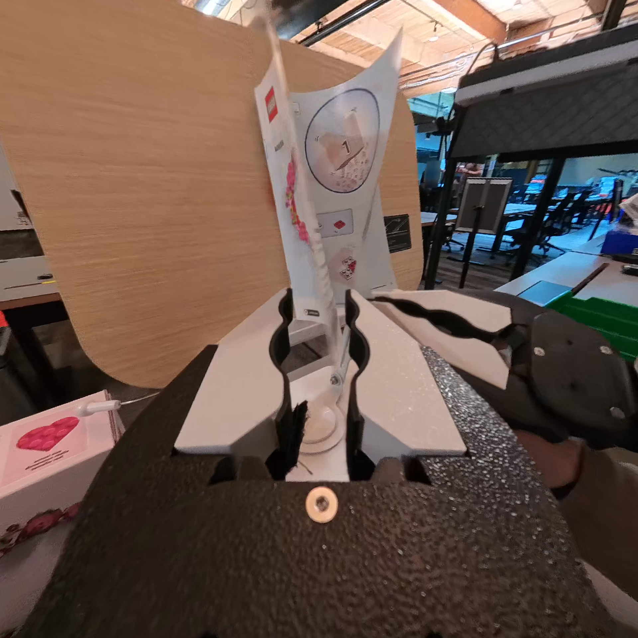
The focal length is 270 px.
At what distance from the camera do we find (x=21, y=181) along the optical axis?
5.35 inches

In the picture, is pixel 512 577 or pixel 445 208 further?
pixel 445 208

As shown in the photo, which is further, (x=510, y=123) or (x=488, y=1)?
(x=488, y=1)

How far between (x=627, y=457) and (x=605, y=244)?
5.257ft

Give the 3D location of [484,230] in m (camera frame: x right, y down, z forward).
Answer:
(1.049, -0.562, 1.698)

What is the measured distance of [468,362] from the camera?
153 mm

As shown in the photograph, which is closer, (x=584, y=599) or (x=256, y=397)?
(x=584, y=599)

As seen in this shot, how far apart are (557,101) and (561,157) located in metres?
0.099

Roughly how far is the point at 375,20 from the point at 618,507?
634.9cm

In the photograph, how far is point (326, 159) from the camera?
0.678ft

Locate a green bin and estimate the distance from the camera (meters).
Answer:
[600,317], 0.474 meters

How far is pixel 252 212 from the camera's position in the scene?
7.74 inches

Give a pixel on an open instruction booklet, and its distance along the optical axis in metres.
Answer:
(345, 155), 0.202 metres

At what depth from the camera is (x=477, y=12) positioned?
400.7 centimetres

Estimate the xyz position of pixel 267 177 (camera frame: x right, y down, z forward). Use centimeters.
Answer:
(-3.8, -10.6, 20.1)

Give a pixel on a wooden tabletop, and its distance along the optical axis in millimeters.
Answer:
(155, 189), 163 millimeters

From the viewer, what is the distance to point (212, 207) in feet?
0.592

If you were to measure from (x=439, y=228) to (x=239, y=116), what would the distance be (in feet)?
1.660

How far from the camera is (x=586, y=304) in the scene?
1.589 feet

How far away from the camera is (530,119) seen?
1.166 feet
